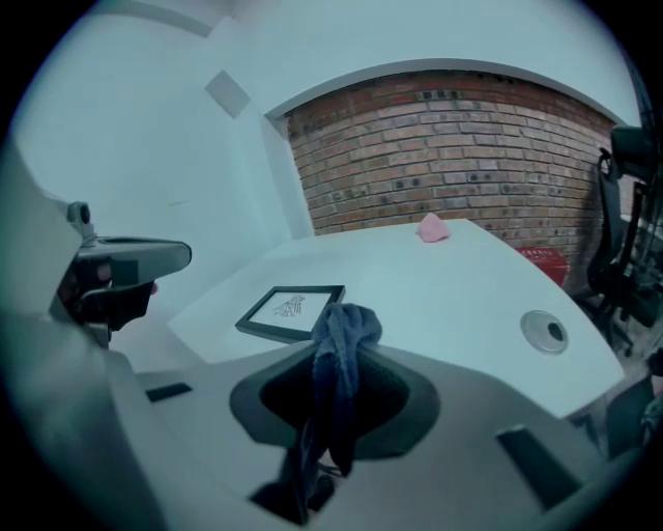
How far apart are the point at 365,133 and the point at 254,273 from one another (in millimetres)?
775

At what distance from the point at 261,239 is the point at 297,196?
0.304 m

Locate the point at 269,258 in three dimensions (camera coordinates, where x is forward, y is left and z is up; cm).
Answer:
(55.0, 25.2, 2.3)

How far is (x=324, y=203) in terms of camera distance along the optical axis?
83.2 cm

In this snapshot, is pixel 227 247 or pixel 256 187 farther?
pixel 256 187

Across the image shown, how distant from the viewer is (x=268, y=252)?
64.4 cm

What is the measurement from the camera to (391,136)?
23.06 inches

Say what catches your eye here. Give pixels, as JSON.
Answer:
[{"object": "cloth", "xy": [345, 330]}]

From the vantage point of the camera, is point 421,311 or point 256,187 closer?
point 421,311

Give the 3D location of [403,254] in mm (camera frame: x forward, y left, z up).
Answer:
(338, -147, 24)

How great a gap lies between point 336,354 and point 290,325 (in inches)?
5.40

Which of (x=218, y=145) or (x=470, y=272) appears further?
(x=218, y=145)

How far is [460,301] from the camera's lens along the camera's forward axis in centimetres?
17.7

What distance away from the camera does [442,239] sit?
1.185ft

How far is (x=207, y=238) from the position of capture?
0.490m

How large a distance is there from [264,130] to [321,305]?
84.9 cm

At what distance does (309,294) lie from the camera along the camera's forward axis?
0.858 ft

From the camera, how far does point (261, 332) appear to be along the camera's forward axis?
7.77 inches
